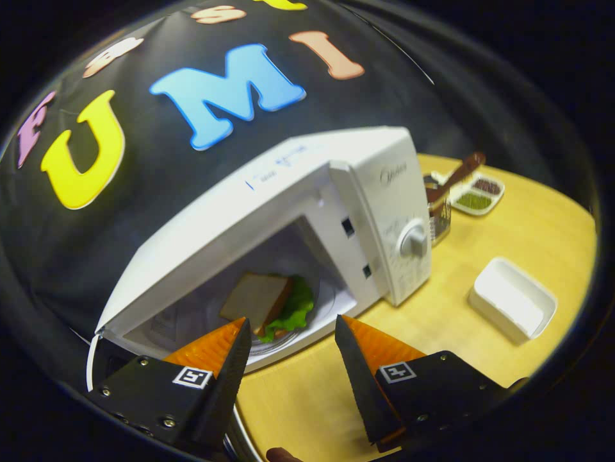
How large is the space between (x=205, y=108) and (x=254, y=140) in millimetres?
160

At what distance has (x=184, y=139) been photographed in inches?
14.44

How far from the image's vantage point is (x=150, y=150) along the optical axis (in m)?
0.33

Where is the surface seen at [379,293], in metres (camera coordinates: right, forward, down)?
(0.104, 0.268, 0.100)

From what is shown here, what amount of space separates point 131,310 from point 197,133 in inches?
17.18

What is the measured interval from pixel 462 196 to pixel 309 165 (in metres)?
0.39

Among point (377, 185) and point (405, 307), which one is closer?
point (377, 185)

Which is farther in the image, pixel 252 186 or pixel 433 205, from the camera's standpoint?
pixel 433 205

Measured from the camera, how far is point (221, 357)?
84 mm

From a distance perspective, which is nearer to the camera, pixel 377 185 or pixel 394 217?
pixel 377 185

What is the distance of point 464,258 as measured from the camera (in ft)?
0.89

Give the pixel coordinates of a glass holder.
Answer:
(441, 215)

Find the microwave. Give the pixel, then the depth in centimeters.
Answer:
[377, 192], 14.5 centimeters

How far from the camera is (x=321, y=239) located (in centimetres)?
18.0

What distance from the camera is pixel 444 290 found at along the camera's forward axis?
0.25 metres

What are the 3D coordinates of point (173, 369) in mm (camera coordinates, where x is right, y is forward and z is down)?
(-56, 54, 69)

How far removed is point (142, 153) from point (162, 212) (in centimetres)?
17.2

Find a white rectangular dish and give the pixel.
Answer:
(512, 308)

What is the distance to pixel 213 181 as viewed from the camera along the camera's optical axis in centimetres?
43.4

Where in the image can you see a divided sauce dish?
[477,196]

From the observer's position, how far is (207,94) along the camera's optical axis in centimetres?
34.6

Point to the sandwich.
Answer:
(256, 297)
